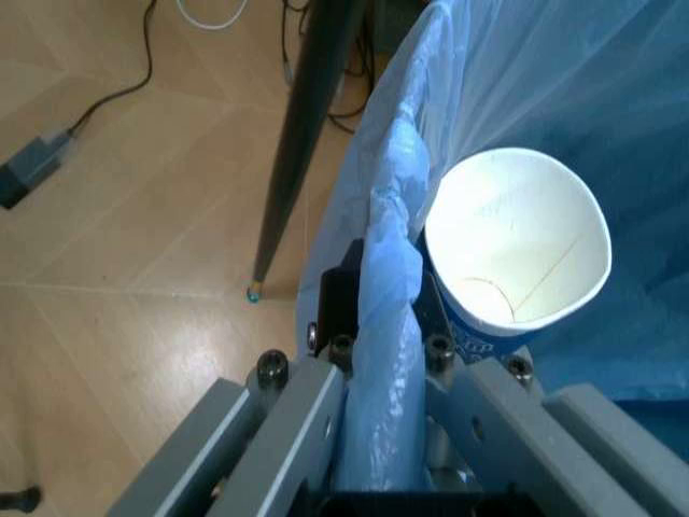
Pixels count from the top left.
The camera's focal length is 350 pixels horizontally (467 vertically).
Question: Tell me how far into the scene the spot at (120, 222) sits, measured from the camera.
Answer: I'd estimate 791 mm.

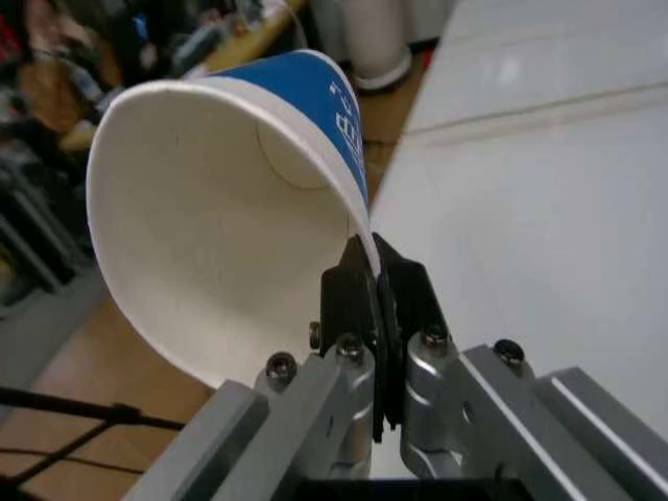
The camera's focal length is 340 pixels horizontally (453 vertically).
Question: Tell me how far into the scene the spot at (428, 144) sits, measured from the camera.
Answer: I'd estimate 465 mm.

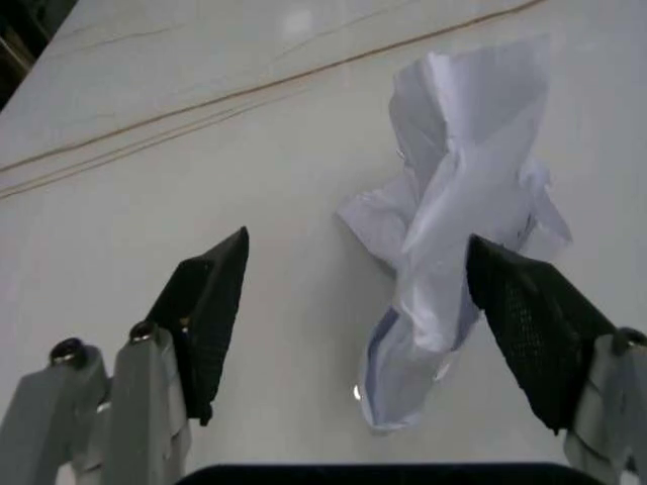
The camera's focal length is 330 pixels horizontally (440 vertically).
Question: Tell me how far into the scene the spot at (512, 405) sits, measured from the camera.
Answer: I'd estimate 154 mm.

